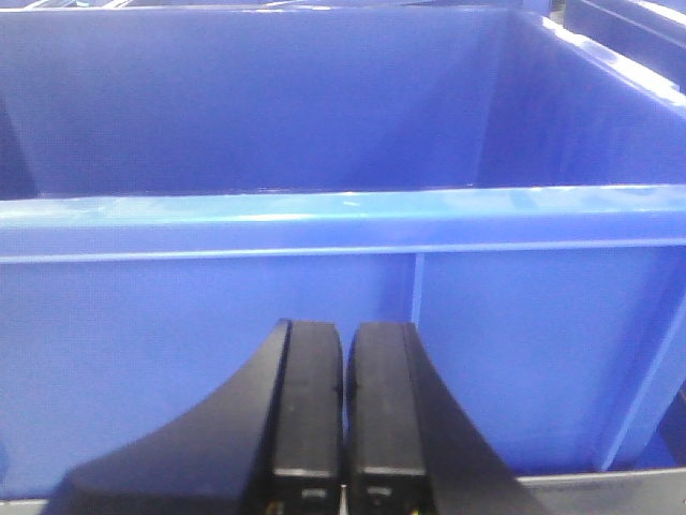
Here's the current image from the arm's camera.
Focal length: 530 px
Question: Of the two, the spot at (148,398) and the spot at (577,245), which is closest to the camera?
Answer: The spot at (577,245).

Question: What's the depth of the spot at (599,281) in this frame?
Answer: Approx. 20.7 centimeters.

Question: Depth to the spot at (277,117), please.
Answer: Approx. 48.0 centimeters.

